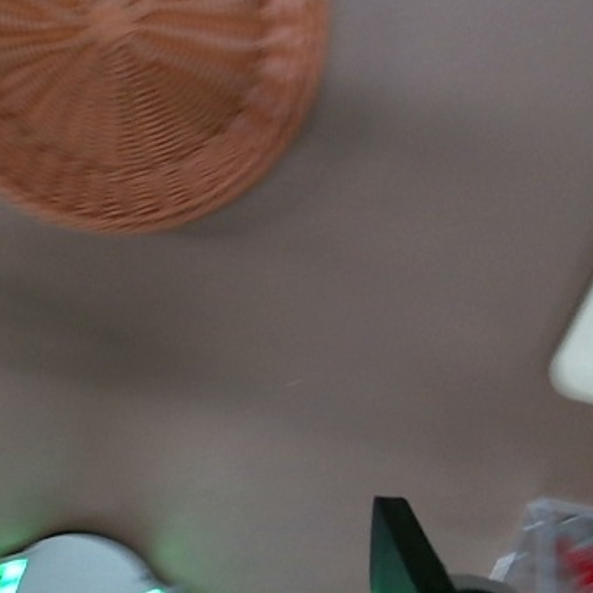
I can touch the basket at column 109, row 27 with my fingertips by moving 71 mm to the left, 184 mm up and 355 mm forward.
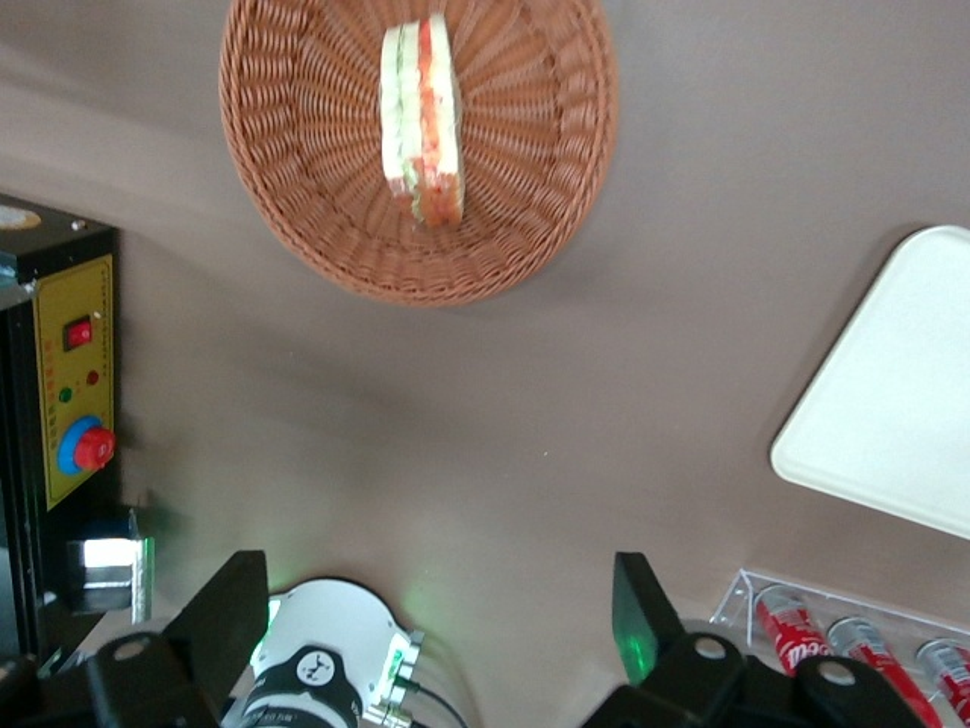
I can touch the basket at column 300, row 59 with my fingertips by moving 135 mm to the left, 246 mm up and 345 mm forward.
